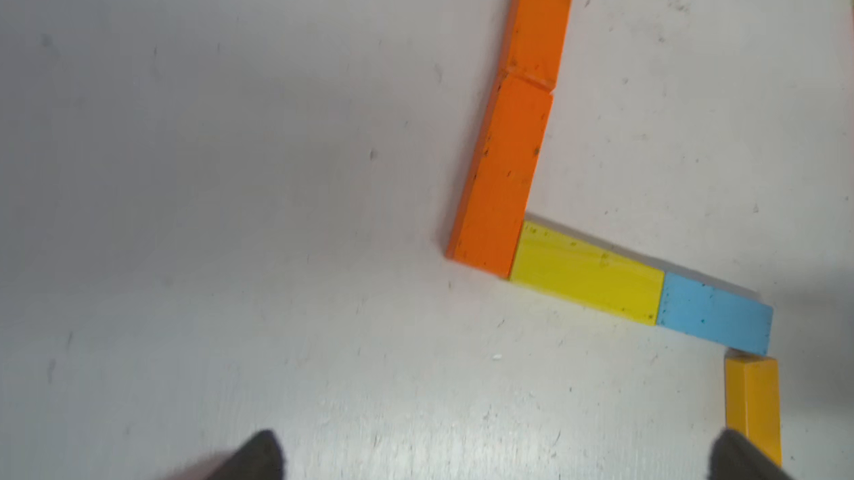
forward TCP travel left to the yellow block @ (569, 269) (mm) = 124
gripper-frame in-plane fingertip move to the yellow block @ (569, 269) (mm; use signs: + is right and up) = [49, -52]
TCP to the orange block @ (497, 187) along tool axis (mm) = 132
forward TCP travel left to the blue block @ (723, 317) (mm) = 142
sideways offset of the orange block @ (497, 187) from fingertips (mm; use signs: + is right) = 13
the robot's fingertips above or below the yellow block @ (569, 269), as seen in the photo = below
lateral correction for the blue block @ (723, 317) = right
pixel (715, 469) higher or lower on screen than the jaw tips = lower
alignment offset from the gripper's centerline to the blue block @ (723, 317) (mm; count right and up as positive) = [147, -97]
